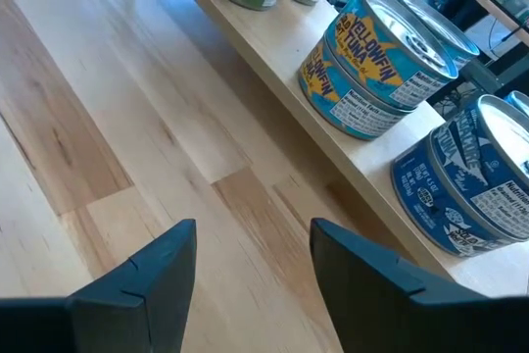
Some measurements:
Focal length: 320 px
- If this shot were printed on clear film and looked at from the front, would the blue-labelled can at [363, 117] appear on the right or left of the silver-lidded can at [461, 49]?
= left
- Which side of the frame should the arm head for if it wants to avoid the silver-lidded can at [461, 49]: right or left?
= left
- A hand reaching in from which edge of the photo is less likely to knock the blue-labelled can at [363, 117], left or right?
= left
